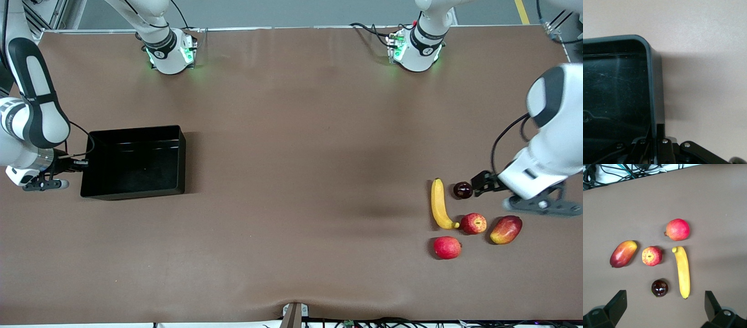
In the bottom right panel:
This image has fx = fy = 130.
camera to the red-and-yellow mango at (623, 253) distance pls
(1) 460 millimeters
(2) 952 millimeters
(1)

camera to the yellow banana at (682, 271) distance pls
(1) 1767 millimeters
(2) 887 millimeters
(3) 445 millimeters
(3)

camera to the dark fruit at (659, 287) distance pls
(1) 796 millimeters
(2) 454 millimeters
(2)

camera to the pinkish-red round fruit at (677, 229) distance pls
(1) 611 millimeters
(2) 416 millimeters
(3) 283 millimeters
(2)

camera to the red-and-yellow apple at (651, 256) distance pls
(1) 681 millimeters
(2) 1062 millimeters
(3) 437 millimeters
(3)

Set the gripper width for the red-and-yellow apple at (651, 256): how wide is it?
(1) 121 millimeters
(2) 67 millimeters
(2)

